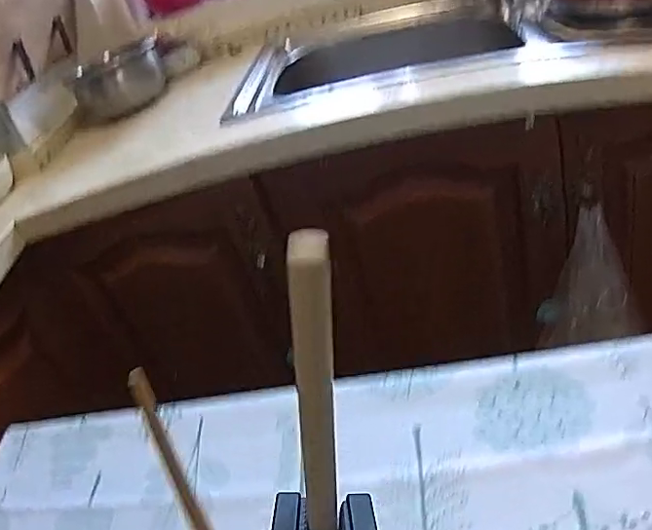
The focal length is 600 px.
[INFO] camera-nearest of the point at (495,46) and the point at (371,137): the point at (371,137)
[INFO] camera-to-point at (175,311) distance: 80cm
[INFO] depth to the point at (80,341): 84cm
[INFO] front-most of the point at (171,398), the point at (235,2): the point at (171,398)
